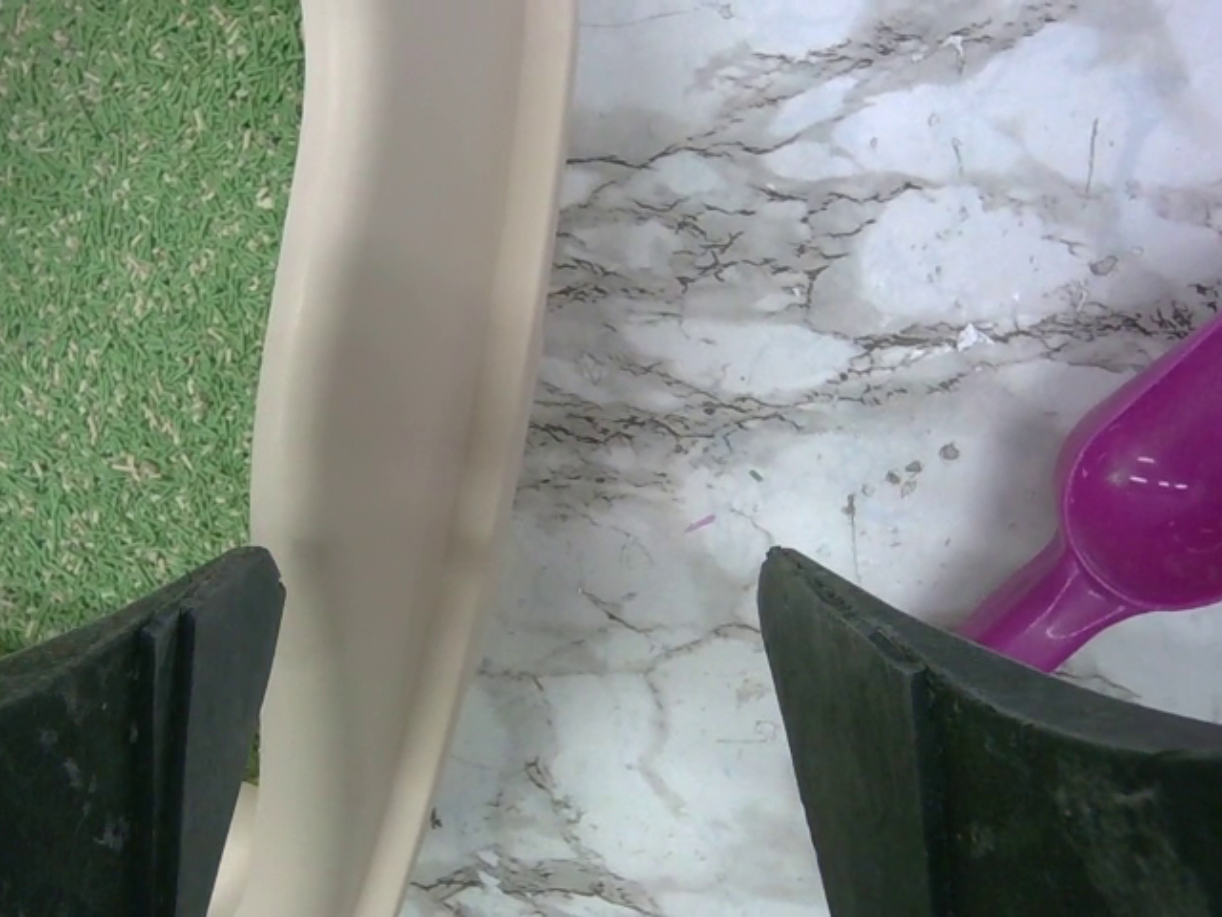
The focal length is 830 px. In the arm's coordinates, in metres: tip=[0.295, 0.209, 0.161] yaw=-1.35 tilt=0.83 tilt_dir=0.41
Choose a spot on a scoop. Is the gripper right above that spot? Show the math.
Scoop: pixel (1201, 480)
Where the gripper would land: (615, 490)
Error right in the picture ≈ 0.166 m
Error up in the picture ≈ 0.009 m
Picture right, in the arm's axes = (cos(yaw), sin(yaw)) = (cos(-1.35), sin(-1.35)) = (0.219, -0.976)
Picture up, in the arm's axes = (-sin(yaw), cos(yaw)) = (0.976, 0.219)
Move = error right × picture right + error up × picture up = 0.166 × (0.219, -0.976) + 0.009 × (0.976, 0.219) = (0.045, -0.160) m
Goal = tip + move = (0.295, 0.209) + (0.045, -0.160) = (0.340, 0.049) m
Length of the move = √(0.045² + (-0.160)²) = 0.166 m
Lined up (within 0.02 m)? 0.166 ≥ 0.02, so no
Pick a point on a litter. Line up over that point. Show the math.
Litter: pixel (96, 287)
Where the gripper would land: (615, 490)
Error right in the picture ≈ -0.193 m
Error up in the picture ≈ 0.075 m
Picture right, in the arm's axes = (cos(yaw), sin(yaw)) = (cos(-1.35), sin(-1.35)) = (0.219, -0.976)
Picture up, in the arm's axes = (-sin(yaw), cos(yaw)) = (0.976, 0.219)
Move = error right × picture right + error up × picture up = -0.193 × (0.219, -0.976) + 0.075 × (0.976, 0.219) = (0.031, 0.205) m
Goal = tip + move = (0.295, 0.209) + (0.031, 0.205) = (0.326, 0.414) m
Length of the move = √(0.031² + 0.205²) = 0.207 m
Lined up before moving (within 0.02 m)? 0.207 ≥ 0.02, so no
